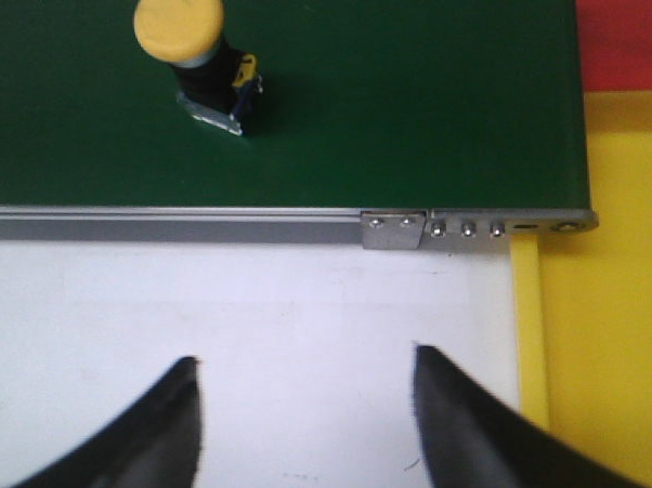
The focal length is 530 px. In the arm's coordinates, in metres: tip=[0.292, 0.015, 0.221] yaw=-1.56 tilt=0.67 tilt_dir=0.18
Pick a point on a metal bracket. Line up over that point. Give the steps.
Metal bracket: at (388, 232)
Where the gripper would land: (362, 404)
Error right in the image: about 0.021 m
Error up in the image: about 0.089 m
Image right, in the arm's axes = (cos(yaw), sin(yaw)) = (cos(-1.56), sin(-1.56)) = (0.011, -1.000)
Image up, in the arm's axes = (-sin(yaw), cos(yaw)) = (1.000, 0.011)
Move = error right * image right + error up * image up = 0.021 * (0.011, -1.000) + 0.089 * (1.000, 0.011) = (0.089, -0.020) m
Target = tip + move = (0.292, 0.015) + (0.089, -0.020) = (0.381, -0.005) m
Distance to move = sqrt(0.089^2 + (-0.020)^2) = 0.091 m
Lined up already (within 0.02 m)? 0.091 >= 0.02, so no
